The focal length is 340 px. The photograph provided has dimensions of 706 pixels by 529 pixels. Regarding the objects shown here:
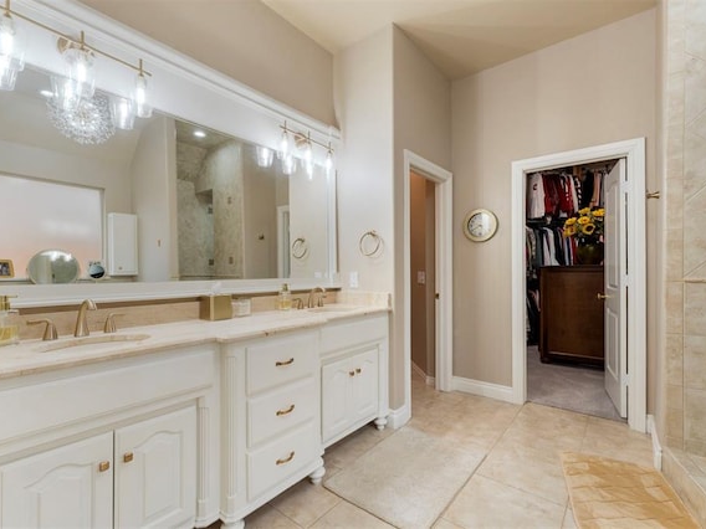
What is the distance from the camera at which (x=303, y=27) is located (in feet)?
8.73

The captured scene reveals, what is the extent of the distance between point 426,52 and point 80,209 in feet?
9.36

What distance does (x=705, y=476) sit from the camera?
165 cm

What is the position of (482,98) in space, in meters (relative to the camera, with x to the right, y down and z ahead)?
(1.23, -1.57, 3.25)

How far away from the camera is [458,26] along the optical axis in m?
2.65

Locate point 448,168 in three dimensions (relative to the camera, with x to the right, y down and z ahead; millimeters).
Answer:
(928, -938, 3342)

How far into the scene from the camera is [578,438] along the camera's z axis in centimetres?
237

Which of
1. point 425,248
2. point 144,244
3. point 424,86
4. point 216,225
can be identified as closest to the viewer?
point 144,244

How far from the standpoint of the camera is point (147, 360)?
1298 mm

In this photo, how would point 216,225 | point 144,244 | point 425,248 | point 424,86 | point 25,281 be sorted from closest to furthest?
point 25,281
point 144,244
point 216,225
point 424,86
point 425,248

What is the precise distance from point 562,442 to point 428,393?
1.20 metres

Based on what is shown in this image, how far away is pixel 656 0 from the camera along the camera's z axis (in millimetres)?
2346

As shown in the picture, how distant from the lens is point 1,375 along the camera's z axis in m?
0.99

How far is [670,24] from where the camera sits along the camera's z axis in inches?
75.1

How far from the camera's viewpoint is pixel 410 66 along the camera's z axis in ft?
9.28

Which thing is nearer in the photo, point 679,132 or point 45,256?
point 45,256

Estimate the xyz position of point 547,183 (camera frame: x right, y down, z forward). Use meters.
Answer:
(2.61, -1.09, 4.60)

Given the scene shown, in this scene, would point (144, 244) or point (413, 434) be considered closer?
point (144, 244)

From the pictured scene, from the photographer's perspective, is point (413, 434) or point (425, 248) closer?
point (413, 434)

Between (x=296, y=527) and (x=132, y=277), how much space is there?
1.46 metres

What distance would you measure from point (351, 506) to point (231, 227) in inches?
68.5

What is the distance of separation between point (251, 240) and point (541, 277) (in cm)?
359

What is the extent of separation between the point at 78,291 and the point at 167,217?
57 centimetres
